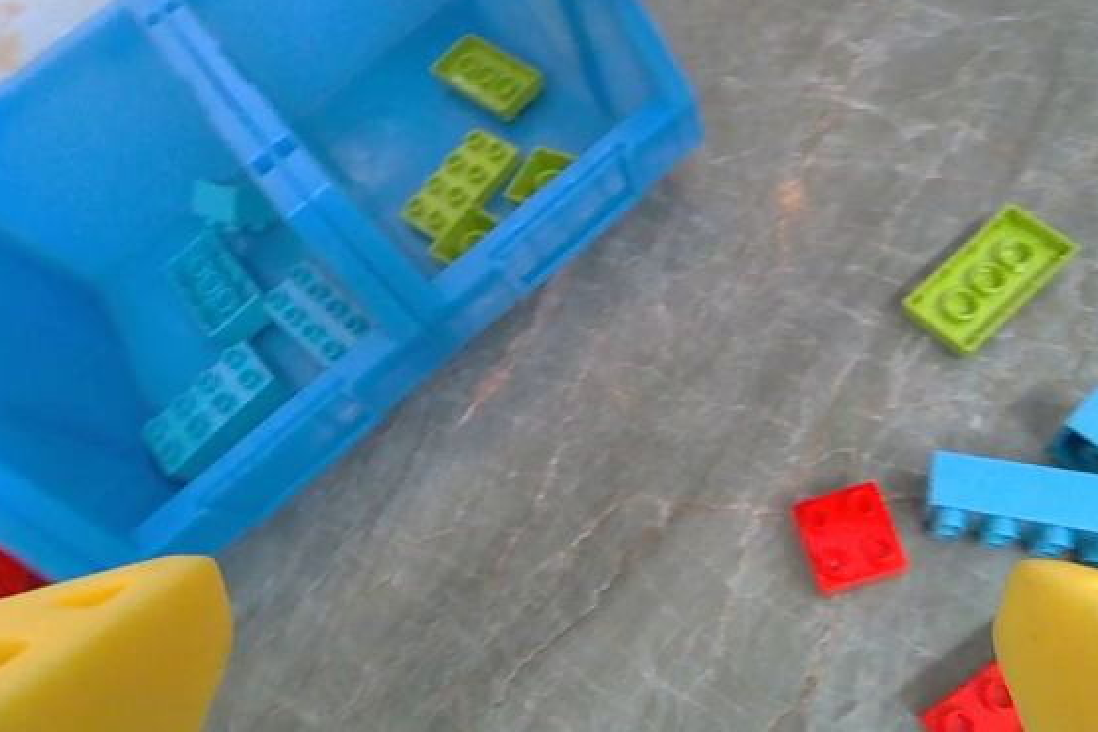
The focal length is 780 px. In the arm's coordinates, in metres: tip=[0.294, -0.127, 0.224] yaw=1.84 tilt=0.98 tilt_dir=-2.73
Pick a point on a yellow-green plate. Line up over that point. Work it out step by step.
Yellow-green plate: at (990, 281)
Spot straight below the gripper: (748, 690)
Gap right in the image ~ 0.112 m
Gap up in the image ~ 0.147 m
Image right, in the arm's axes = (cos(yaw), sin(yaw)) = (cos(1.84), sin(1.84)) = (-0.266, 0.964)
Image up, in the arm's axes = (-sin(yaw), cos(yaw)) = (-0.964, -0.266)
Move = gap right * image right + gap up * image up = 0.112 * (-0.266, 0.964) + 0.147 * (-0.964, -0.266) = (-0.172, 0.069) m
Target = tip + move = (0.294, -0.127) + (-0.172, 0.069) = (0.122, -0.058) m
Length of the move = sqrt((-0.172)**2 + 0.069**2) = 0.185 m
Lined up before the move (within 0.02 m)? 0.185 >= 0.02, so no
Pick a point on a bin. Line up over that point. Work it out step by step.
Bin: at (638, 148)
Spot straight below the gripper: (748, 690)
Gap right in the image ~ -0.023 m
Gap up in the image ~ 0.209 m
Image right, in the arm's axes = (cos(yaw), sin(yaw)) = (cos(1.84), sin(1.84)) = (-0.266, 0.964)
Image up, in the arm's axes = (-sin(yaw), cos(yaw)) = (-0.964, -0.266)
Move = gap right * image right + gap up * image up = -0.023 * (-0.266, 0.964) + 0.209 * (-0.964, -0.266) = (-0.195, -0.078) m
Target = tip + move = (0.294, -0.127) + (-0.195, -0.078) = (0.099, -0.205) m
Length of the move = sqrt((-0.195)**2 + (-0.078)**2) = 0.210 m
Lined up before the move (within 0.02 m)? 0.210 >= 0.02, so no
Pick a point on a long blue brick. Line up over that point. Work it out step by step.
Long blue brick: at (1033, 502)
Spot straight below the gripper: (748, 690)
Gap right in the image ~ 0.100 m
Gap up in the image ~ 0.052 m
Image right, in the arm's axes = (cos(yaw), sin(yaw)) = (cos(1.84), sin(1.84)) = (-0.266, 0.964)
Image up, in the arm's axes = (-sin(yaw), cos(yaw)) = (-0.964, -0.266)
Move = gap right * image right + gap up * image up = 0.100 * (-0.266, 0.964) + 0.052 * (-0.964, -0.266) = (-0.077, 0.083) m
Target = tip + move = (0.294, -0.127) + (-0.077, 0.083) = (0.217, -0.044) m
Length of the move = sqrt((-0.077)**2 + 0.083**2) = 0.113 m
Lined up before the move (within 0.02 m)? 0.113 >= 0.02, so no
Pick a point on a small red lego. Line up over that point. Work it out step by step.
Small red lego: at (850, 537)
Spot straight below the gripper: (748, 690)
Gap right in the image ~ 0.041 m
Gap up in the image ~ 0.048 m
Image right, in the arm's axes = (cos(yaw), sin(yaw)) = (cos(1.84), sin(1.84)) = (-0.266, 0.964)
Image up, in the arm's axes = (-sin(yaw), cos(yaw)) = (-0.964, -0.266)
Move = gap right * image right + gap up * image up = 0.041 * (-0.266, 0.964) + 0.048 * (-0.964, -0.266) = (-0.057, 0.027) m
Target = tip + move = (0.294, -0.127) + (-0.057, 0.027) = (0.237, -0.100) m
Length of the move = sqrt((-0.057)**2 + 0.027**2) = 0.063 m
Lined up before the move (within 0.02 m)? 0.063 >= 0.02, so no
